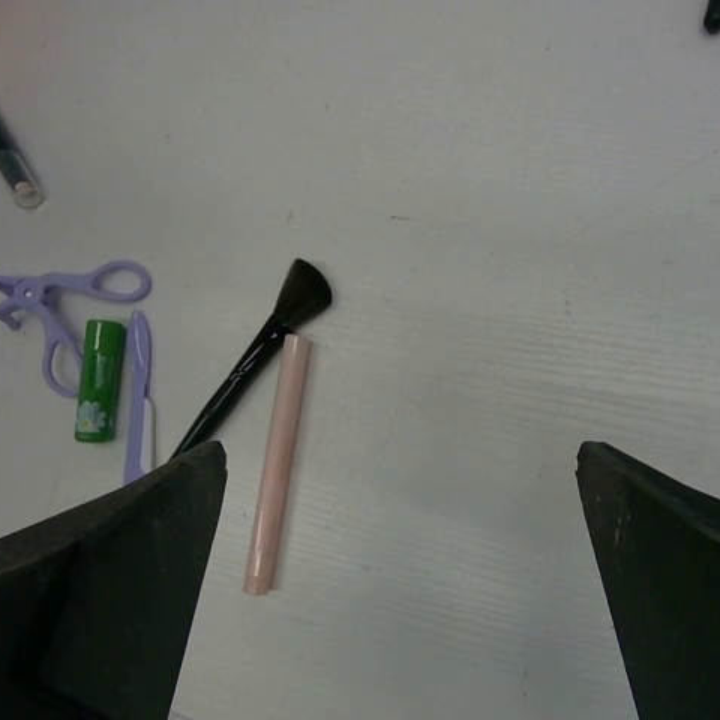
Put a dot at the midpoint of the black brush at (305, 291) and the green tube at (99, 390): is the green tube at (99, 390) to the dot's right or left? left
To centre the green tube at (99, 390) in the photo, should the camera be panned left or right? left
